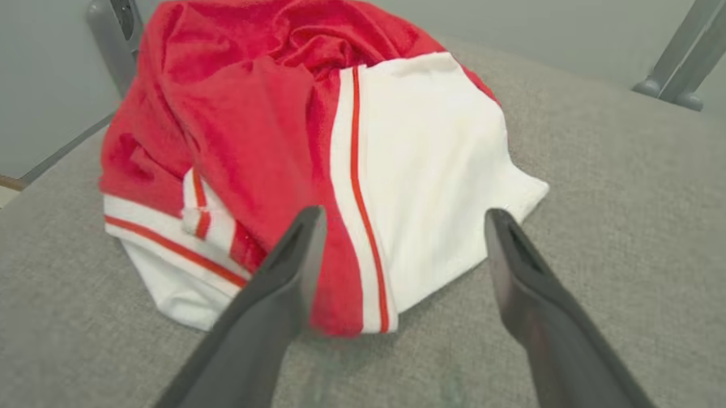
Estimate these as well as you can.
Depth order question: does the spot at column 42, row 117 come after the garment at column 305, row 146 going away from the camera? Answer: Yes
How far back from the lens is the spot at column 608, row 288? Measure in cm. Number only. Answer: 17.3
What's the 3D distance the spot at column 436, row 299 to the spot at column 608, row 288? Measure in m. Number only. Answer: 0.081
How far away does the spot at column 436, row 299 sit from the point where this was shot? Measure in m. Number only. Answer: 0.169
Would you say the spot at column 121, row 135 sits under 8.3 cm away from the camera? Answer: No
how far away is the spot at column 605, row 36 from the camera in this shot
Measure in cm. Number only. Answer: 55.3
